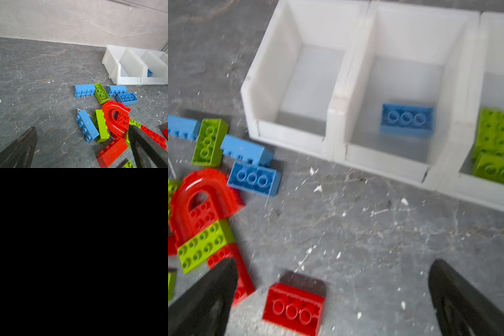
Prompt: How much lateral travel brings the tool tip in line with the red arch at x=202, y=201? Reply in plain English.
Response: Around 18.7 centimeters left.

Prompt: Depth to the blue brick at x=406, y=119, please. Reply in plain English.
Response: Its depth is about 26.6 centimeters.

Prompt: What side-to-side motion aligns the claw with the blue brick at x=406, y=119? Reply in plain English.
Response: Maybe 9.5 centimeters right.

